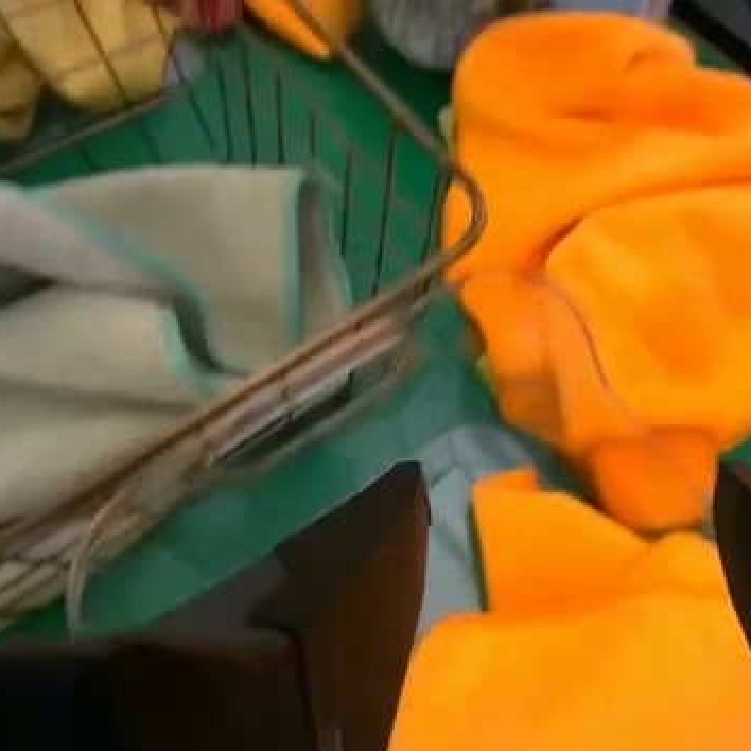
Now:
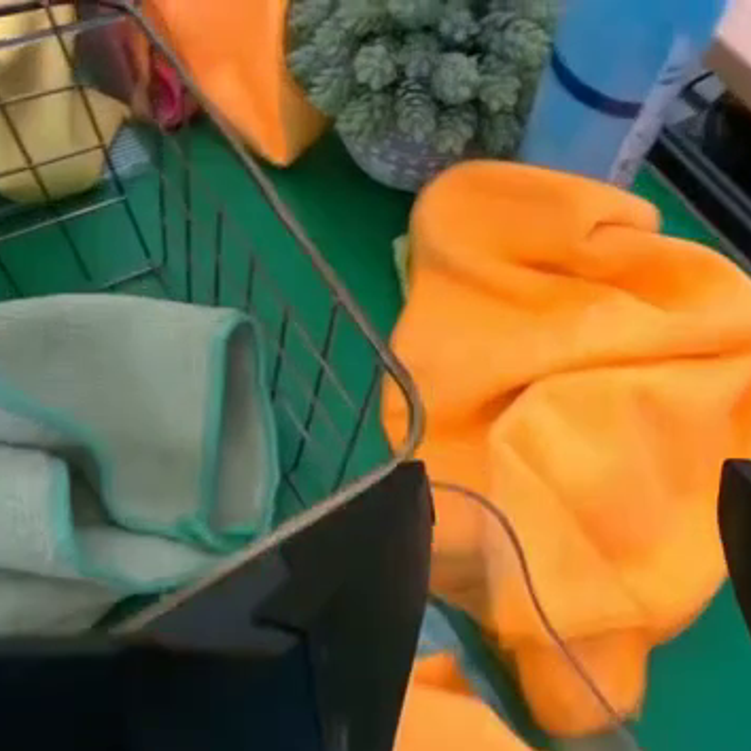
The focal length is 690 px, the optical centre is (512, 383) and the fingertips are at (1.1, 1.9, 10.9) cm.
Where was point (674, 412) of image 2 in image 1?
[721, 229]
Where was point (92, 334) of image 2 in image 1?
[179, 200]
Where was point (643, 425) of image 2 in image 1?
[693, 243]
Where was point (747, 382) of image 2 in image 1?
out of view
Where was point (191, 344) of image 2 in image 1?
[265, 201]
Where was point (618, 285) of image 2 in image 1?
[656, 119]
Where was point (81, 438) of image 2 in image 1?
[183, 284]
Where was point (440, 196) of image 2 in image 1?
[478, 56]
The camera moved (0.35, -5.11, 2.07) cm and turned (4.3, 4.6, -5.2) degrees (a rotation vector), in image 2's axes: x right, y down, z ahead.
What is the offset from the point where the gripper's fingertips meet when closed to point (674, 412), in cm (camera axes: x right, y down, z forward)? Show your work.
Match in image 1: (721, 229)
Lens distortion: small
Without the rotation = (721, 229) rotated by (-4.3, -4.6, 5.2) degrees = (670, 302)
Disparity in y = 302 - 412 = -110 px
Pixels from centre = 302 - 383 = -81 px
Depth = (focal length * move down - pixels from centre * move ahead) / disparity = (690 * (-5.11) - (-81) * 2.07) / (-110) = (-3525.9 - (-167.67)) / (-110) = -3358.23 / (-110) = 30.5 cm
Right of the camera = (x - centre x) * depth / focal length = (674 - 512) * 30.5 / 690 = 7.2 cm
Down from the camera = (y - centre y) * depth / focal length = (412 - 383) * 30.5 / 690 = 1.3 cm
Offset = (right, down, depth) - fingertips = (7.2, 1.3, 30.5) - (1.1, 1.9, 10.9) = (6.1, -0.6, 19.6) cm
Would the fingertips close on that exact spot? no
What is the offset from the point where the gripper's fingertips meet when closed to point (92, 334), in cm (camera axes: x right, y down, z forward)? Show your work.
Match in image 1: (179, 200)
Lens distortion: small
Without the rotation = (179, 200) rotated by (-4.3, -4.6, 5.2) degrees = (131, 216)
Disparity in y = 216 - 334 = -118 px
Pixels from centre = 216 - 383 = -167 px
Depth = (focal length * move down - pixels from centre * move ahead) / disparity = (690 * (-5.11) - (-167) * 2.07) / (-118) = (-3525.9 - (-345.69)) / (-118) = -3180.21 / (-118) = 27.0 cm
Right of the camera = (x - centre x) * depth / focal length = (92 - 512) * 27.0 / 690 = -16.4 cm
Down from the camera = (y - centre y) * depth / focal length = (334 - 383) * 27.0 / 690 = -1.9 cm
Offset = (right, down, depth) - fingertips = (-16.4, -1.9, 27.0) - (1.1, 1.9, 10.9) = (-17.5, -3.8, 16.1) cm
Would the fingertips close on that exact spot? no
